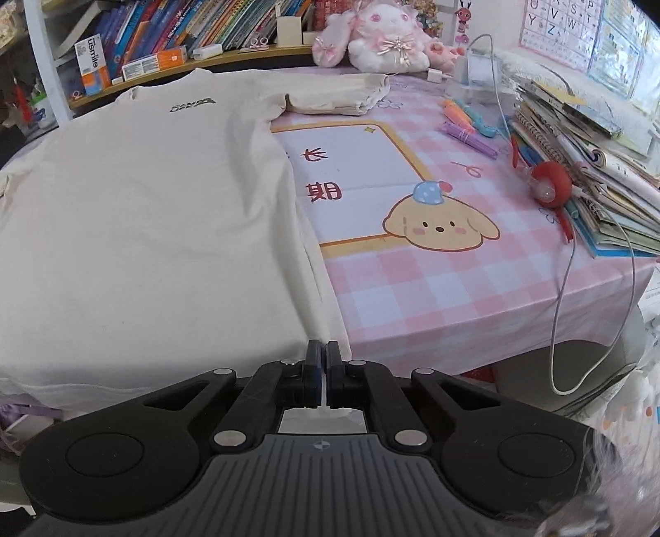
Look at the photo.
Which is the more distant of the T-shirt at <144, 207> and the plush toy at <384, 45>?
the plush toy

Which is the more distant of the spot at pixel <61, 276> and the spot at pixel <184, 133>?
the spot at pixel <184, 133>

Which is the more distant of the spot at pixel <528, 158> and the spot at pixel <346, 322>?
the spot at pixel <528, 158>

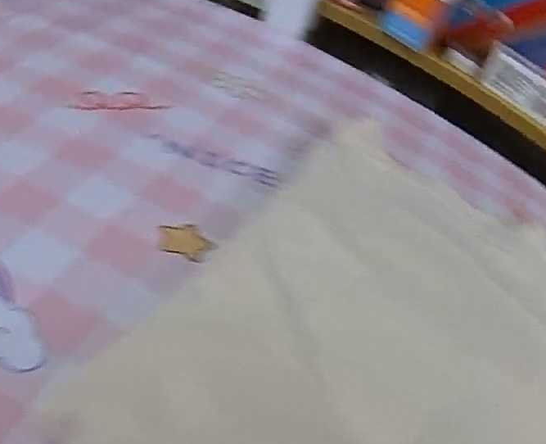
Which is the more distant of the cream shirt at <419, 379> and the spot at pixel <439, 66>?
the spot at pixel <439, 66>

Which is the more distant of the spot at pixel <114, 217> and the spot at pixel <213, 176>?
the spot at pixel <213, 176>

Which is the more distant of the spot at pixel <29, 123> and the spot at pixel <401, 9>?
the spot at pixel <401, 9>

